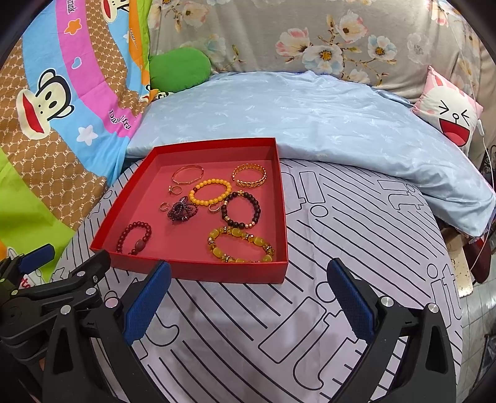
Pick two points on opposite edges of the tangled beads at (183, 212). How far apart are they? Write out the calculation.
Actual size ≈ 3.1 cm
Endpoints: (174, 203), (189, 219)
Apparent size = √((189 - 174)² + (219 - 203)²) = 22 px
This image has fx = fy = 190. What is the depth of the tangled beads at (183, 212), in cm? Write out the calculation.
Depth = focal length × actual size / apparent size = 190 × 3.1 / 22 = 26.8 cm
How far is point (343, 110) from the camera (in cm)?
47.5
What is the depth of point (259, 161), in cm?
35.4
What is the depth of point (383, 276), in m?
0.183
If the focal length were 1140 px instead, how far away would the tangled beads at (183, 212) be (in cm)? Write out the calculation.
Depth = focal length × actual size / apparent size = 1140 × 3.1 / 22 = 160.6 cm
